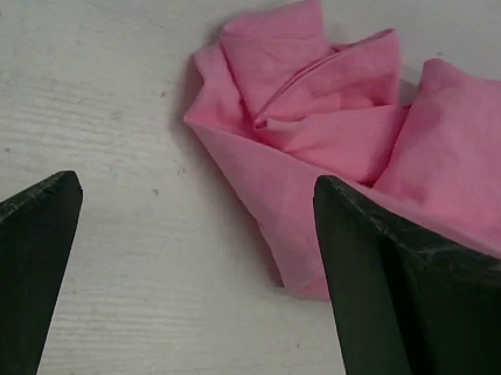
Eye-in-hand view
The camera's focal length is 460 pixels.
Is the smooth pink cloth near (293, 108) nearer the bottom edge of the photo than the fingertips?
No.
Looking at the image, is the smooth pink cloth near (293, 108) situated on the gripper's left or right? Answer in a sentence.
To grasp the smooth pink cloth near (293, 108), the jaws have to slide right.
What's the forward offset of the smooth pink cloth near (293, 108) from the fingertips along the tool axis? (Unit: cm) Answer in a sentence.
To be level with the smooth pink cloth near (293, 108), the gripper must still advance 10.8 cm.
